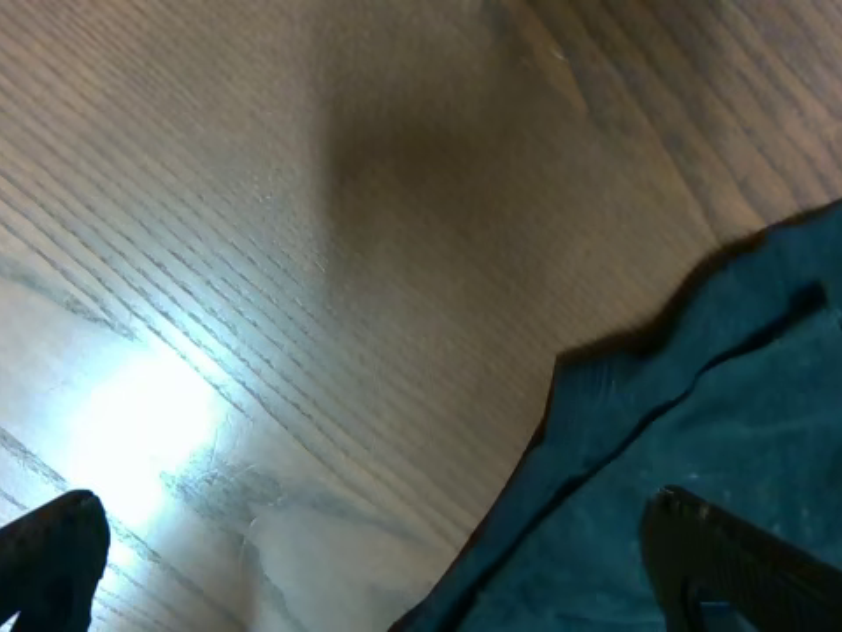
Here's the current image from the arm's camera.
Q1. Along the gripper's pointing direction, how far is the fingertip plane from the dark fabric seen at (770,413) (m)? Return JSON.
A1. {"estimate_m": 0.141}

Q2. Is the dark fabric rightward of where the gripper currently is? Return JSON.
A2. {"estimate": true}

